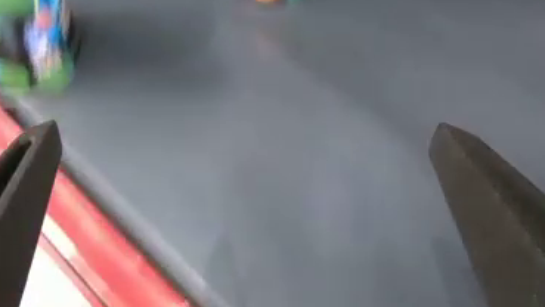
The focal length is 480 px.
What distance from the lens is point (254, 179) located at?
0.239m

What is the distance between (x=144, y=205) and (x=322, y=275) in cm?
8.7

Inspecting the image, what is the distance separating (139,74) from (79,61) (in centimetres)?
3.7

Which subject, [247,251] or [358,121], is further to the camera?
[358,121]

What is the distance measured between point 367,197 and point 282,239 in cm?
4.8

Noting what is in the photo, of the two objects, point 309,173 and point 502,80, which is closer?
point 309,173

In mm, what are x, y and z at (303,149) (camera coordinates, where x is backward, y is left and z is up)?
(-251, -15, 2)

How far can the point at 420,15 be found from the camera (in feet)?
1.018

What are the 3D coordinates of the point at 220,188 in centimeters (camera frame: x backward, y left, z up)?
(-23.4, 2.5, -1.7)

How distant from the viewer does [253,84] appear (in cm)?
26.8

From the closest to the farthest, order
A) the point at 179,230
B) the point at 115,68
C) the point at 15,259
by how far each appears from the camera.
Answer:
the point at 15,259 < the point at 179,230 < the point at 115,68

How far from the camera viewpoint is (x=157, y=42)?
276 millimetres

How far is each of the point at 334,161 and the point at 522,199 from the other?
0.152 m

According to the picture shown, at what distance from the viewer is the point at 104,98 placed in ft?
0.824

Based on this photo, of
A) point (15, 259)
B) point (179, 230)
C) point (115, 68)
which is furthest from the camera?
point (115, 68)

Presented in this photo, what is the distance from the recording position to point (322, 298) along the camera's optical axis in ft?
0.701

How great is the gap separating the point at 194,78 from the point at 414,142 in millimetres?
121

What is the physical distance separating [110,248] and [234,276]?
57 millimetres

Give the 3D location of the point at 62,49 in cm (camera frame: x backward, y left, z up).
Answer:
(-24.5, 11.1, 5.5)

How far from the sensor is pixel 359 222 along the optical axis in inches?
9.26

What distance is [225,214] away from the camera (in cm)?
22.7

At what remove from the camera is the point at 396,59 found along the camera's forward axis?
29.0 centimetres
